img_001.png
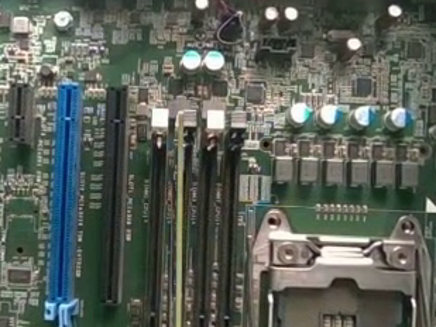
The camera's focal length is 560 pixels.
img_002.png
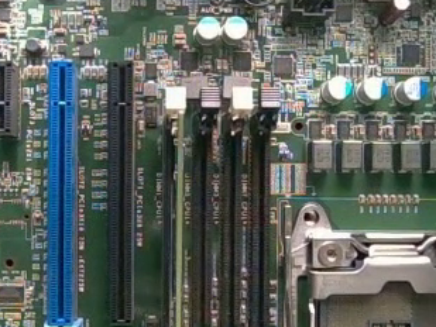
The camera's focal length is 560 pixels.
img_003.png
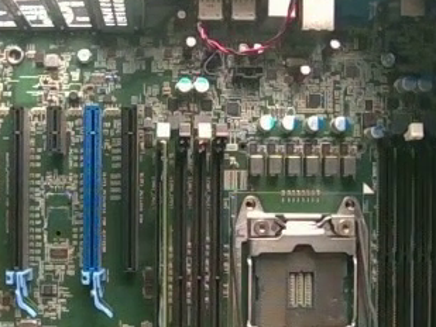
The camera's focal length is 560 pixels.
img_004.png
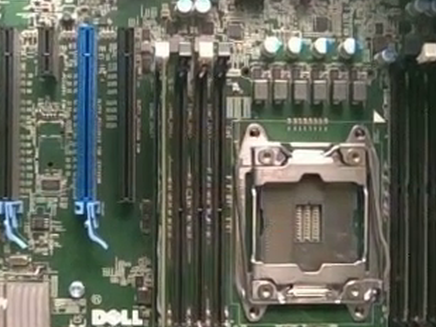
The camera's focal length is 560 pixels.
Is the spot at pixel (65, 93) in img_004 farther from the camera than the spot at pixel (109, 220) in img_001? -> yes
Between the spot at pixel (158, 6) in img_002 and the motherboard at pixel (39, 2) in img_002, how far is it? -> about 4.3 centimeters
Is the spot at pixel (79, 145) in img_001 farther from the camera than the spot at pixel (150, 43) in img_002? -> yes
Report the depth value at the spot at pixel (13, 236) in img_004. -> about 26.5 centimeters
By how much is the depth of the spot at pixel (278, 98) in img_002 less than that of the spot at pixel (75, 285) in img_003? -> 11.6 centimeters
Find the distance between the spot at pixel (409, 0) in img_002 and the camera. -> about 21.3 centimeters
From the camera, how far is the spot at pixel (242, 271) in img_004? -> about 29.2 centimeters
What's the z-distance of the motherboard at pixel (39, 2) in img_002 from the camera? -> about 19.5 centimeters
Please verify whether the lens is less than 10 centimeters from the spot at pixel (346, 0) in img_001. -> no
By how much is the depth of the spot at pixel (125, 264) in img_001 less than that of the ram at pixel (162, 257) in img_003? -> 7.0 centimeters
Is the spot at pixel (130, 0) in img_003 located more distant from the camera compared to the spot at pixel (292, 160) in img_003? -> no
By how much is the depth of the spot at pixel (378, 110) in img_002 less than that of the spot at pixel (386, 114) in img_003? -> 12.0 centimeters
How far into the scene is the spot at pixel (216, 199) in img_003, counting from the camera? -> about 31.1 centimeters
